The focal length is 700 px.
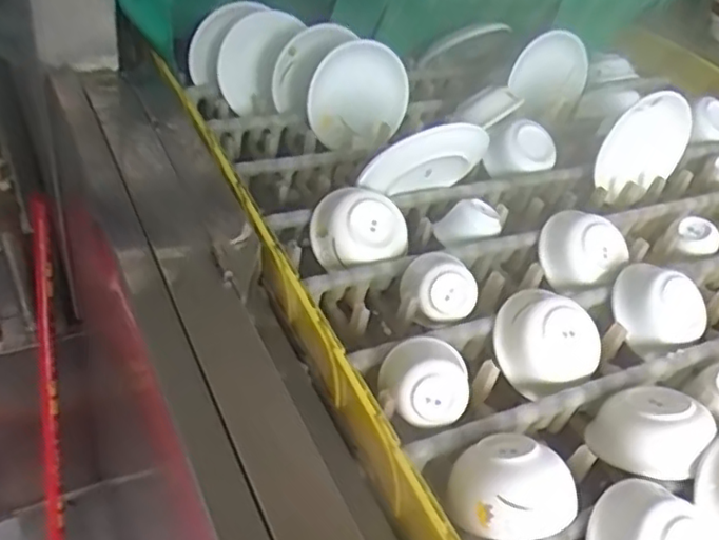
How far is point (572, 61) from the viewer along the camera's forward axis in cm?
107.5

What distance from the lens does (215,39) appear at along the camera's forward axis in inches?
38.91

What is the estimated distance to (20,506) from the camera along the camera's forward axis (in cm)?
121.7

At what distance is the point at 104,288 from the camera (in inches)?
40.34

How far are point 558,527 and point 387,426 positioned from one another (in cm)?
14.7

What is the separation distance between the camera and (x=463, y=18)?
109.0 centimetres

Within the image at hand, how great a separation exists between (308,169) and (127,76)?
0.256 metres

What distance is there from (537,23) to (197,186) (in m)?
0.732

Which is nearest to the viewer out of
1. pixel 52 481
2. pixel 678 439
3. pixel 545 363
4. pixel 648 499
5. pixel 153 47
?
pixel 648 499

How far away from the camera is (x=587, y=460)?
23.21 inches

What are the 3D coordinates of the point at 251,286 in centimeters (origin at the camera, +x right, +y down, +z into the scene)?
(-9.6, 1.5, 62.2)

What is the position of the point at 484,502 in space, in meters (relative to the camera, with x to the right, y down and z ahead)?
(0.092, 0.171, 0.516)

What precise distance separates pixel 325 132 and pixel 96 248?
1.145 ft

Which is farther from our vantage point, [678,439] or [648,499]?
[678,439]

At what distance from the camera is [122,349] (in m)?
1.101

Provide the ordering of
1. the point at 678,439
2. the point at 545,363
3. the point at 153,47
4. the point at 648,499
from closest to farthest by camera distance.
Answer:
1. the point at 648,499
2. the point at 678,439
3. the point at 545,363
4. the point at 153,47

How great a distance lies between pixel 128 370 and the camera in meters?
1.139

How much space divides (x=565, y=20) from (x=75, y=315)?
0.945 m

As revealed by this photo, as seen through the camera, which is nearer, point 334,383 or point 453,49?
point 334,383

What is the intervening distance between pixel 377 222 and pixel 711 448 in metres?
0.381

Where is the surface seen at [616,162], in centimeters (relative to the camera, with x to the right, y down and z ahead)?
(34.5, -14.4, 94.2)

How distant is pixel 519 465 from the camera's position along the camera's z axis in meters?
0.529

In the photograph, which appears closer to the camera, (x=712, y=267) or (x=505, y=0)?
(x=712, y=267)
